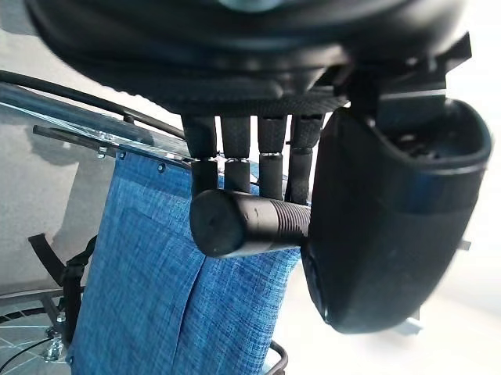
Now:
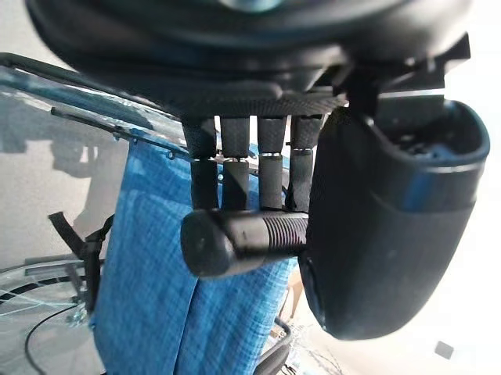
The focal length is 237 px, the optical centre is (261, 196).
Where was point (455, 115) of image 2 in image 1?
on the gripper
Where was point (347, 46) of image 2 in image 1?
on the gripper
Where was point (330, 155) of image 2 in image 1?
on the gripper
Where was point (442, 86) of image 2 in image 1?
on the gripper
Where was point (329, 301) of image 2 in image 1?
on the gripper
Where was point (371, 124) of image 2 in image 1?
on the gripper
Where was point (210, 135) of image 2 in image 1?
on the gripper
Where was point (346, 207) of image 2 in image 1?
on the gripper
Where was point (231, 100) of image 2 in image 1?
on the gripper
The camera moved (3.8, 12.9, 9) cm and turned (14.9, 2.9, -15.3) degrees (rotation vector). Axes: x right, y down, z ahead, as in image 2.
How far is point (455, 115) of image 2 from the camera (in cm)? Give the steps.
Match in image 1: it moves with the camera, so can't triangulate
Estimated depth: about 5.3 cm
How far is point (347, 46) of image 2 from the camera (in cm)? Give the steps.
Match in image 1: it moves with the camera, so can't triangulate
Estimated depth: about 5.1 cm
